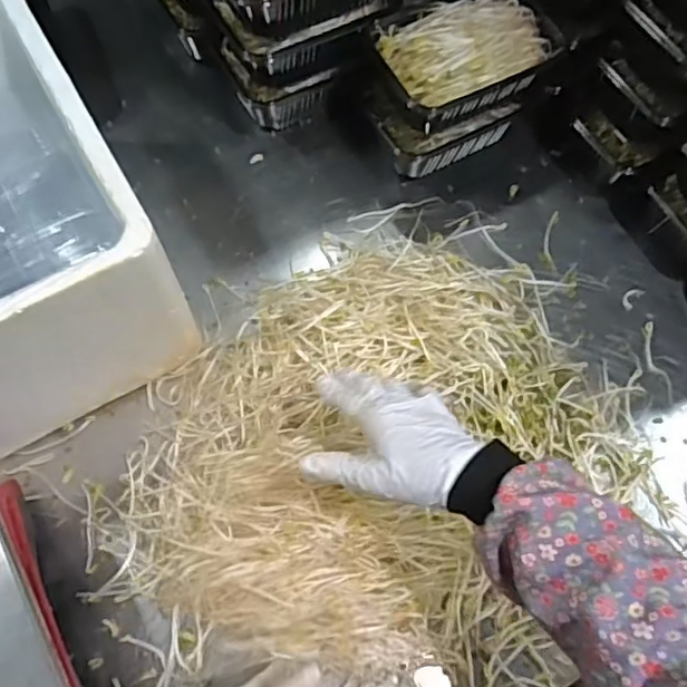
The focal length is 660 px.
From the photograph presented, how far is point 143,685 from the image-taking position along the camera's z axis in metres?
0.528

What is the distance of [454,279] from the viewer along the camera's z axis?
0.675m

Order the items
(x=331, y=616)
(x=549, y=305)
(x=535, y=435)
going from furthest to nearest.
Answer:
1. (x=549, y=305)
2. (x=535, y=435)
3. (x=331, y=616)

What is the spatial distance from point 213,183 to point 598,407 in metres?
0.467

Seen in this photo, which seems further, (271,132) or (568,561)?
(271,132)

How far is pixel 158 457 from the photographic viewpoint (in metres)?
0.603

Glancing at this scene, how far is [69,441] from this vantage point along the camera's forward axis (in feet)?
2.021

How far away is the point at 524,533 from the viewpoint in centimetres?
38.8

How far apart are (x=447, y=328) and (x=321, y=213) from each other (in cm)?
19.6

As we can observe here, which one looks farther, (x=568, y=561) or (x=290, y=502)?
(x=290, y=502)

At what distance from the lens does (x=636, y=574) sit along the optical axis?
1.166 ft

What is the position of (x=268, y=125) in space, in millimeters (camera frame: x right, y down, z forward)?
(-84, -242, 755)

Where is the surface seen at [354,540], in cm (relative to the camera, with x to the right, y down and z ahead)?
(0.9, 16.8, 55.3)

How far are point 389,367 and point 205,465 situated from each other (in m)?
0.194

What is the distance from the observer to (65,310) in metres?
0.482

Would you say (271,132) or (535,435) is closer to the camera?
(535,435)

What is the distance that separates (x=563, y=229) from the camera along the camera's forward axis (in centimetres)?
72.9

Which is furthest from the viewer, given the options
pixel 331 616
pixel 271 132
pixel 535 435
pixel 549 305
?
pixel 271 132

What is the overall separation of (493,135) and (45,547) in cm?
61.9

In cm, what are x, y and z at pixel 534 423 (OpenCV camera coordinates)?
(18.0, 7.5, 61.5)

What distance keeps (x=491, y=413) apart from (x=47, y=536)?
1.372ft

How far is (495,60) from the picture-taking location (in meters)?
0.654

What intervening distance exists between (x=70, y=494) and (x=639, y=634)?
47.3 cm
